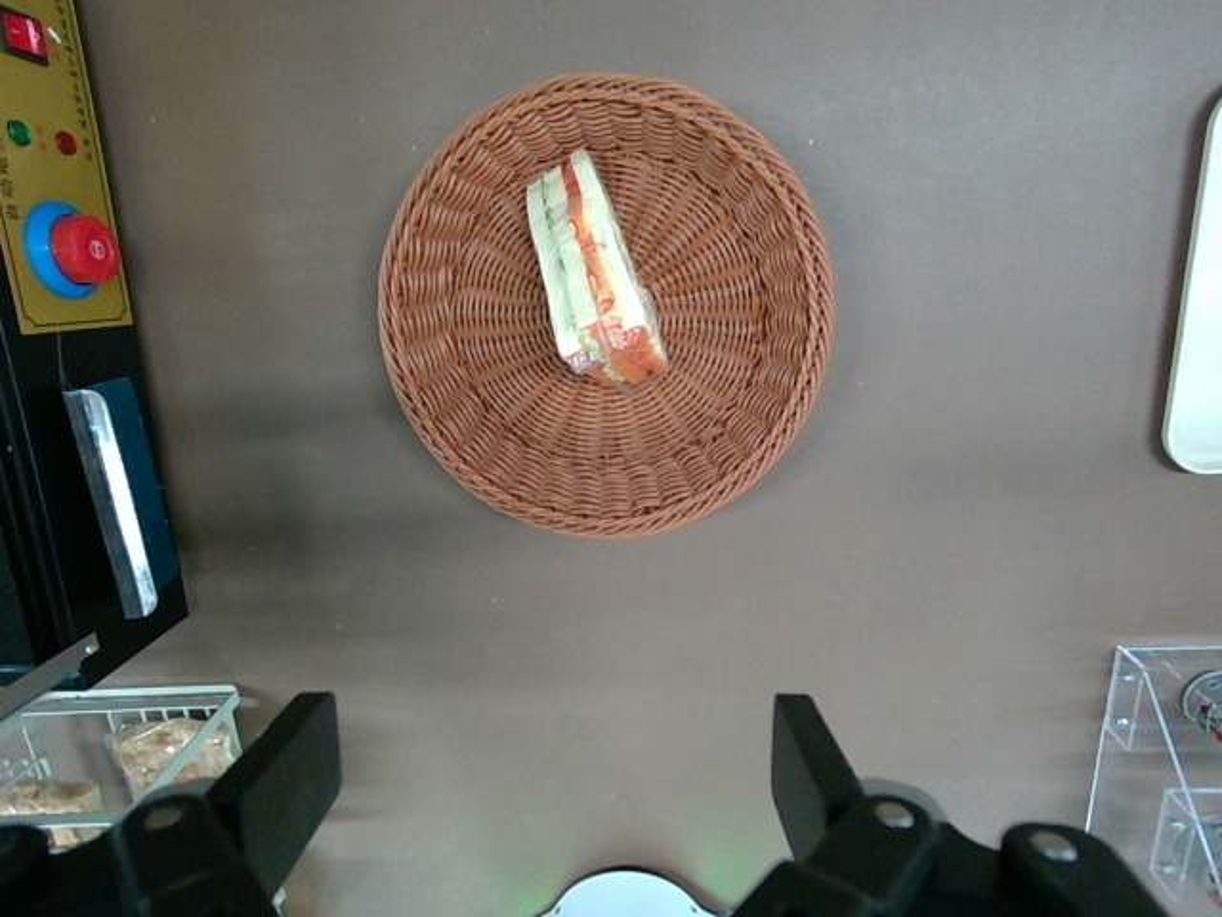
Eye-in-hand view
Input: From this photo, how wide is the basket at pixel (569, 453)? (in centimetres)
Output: 28.9 centimetres
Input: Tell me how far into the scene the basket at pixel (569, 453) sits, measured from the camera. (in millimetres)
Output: 548 millimetres
